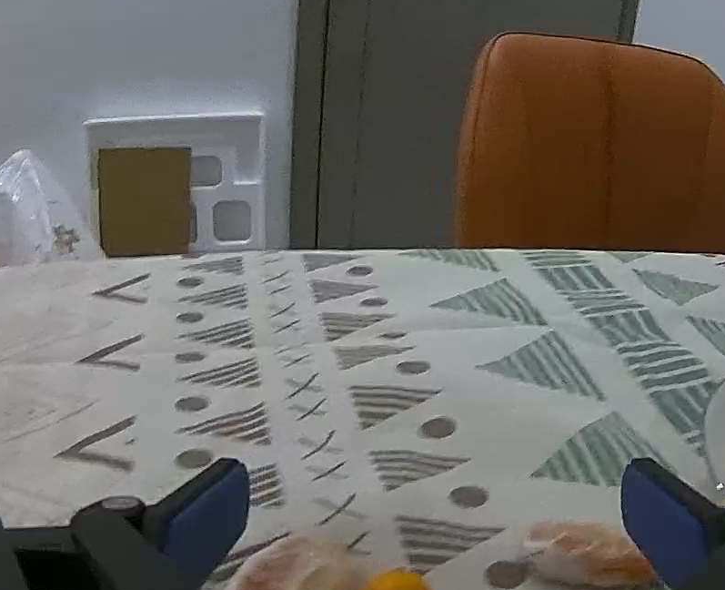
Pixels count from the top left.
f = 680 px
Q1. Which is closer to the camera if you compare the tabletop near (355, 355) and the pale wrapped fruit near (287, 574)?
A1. The pale wrapped fruit.

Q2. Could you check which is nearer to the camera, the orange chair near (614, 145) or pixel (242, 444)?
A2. Pixel (242, 444).

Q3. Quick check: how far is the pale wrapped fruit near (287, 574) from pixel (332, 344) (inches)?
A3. 7.2in.

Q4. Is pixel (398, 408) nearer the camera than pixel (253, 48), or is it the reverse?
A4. Pixel (398, 408).

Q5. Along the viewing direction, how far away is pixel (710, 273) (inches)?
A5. 21.1in.

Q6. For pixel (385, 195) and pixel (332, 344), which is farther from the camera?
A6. Pixel (385, 195).

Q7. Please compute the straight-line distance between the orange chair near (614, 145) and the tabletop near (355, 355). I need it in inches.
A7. 22.3in.

